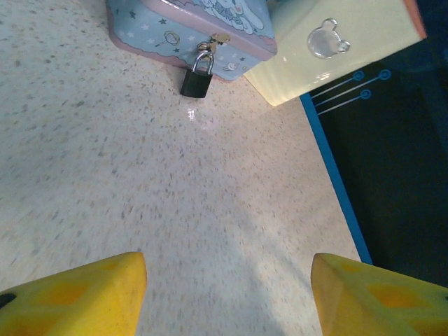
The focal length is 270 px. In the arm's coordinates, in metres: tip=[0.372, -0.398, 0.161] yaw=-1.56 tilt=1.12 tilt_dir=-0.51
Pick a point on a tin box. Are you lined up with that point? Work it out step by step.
Tin box: pixel (175, 31)
Going straight down, the gripper lands at: (81, 276)
Offset right in the image ≈ 0.019 m
Offset up in the image ≈ 0.210 m
Image right, in the arm's axes = (cos(yaw), sin(yaw)) = (cos(-1.56), sin(-1.56)) = (0.011, -1.000)
Image up, in the arm's axes = (-sin(yaw), cos(yaw)) = (1.000, 0.011)
Move = offset right × image right + offset up × image up = 0.019 × (0.011, -1.000) + 0.210 × (1.000, 0.011) = (0.210, -0.017) m
New position = tip + move = (0.372, -0.398) + (0.210, -0.017) = (0.582, -0.415) m
Distance to move = √(0.210² + (-0.017)²) = 0.211 m
Lined up (within 0.02 m)? 0.211 ≥ 0.02, so no
